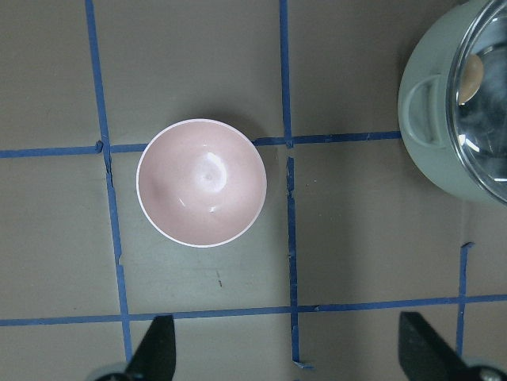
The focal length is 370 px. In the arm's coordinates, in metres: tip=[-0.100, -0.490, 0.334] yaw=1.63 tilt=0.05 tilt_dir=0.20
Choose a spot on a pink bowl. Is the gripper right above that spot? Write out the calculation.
Pink bowl: at (201, 184)
Spot straight below the gripper: (264, 204)
Gap right in the image ≈ -0.081 m
Gap up in the image ≈ 0.016 m
Image right, in the arm's axes = (cos(yaw), sin(yaw)) = (cos(1.63), sin(1.63)) = (-0.059, 0.998)
Image up, in the arm's axes = (-sin(yaw), cos(yaw)) = (-0.998, -0.059)
Move = gap right * image right + gap up * image up = -0.081 * (-0.059, 0.998) + 0.016 * (-0.998, -0.059) = (-0.011, -0.082) m
New position = tip + move = (-0.100, -0.490) + (-0.011, -0.082) = (-0.111, -0.572) m
Length of the move = sqrt((-0.011)^2 + (-0.082)^2) = 0.083 m
Lined up (within 0.02 m)? 0.083 >= 0.02, so no
